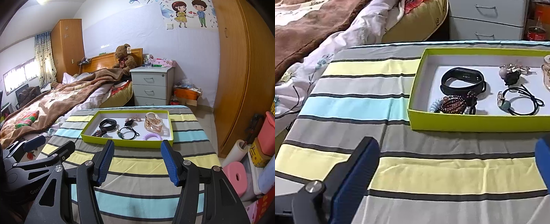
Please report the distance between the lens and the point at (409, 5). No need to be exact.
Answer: roughly 929 millimetres
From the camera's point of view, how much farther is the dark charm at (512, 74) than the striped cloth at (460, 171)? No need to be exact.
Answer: roughly 76 millimetres
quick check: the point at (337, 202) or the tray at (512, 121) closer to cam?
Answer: the point at (337, 202)
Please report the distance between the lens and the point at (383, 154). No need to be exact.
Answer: roughly 273 millimetres
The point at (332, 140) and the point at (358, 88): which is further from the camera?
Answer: the point at (358, 88)
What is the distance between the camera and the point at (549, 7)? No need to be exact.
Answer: roughly 988 millimetres
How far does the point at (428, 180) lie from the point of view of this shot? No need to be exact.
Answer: roughly 242 millimetres
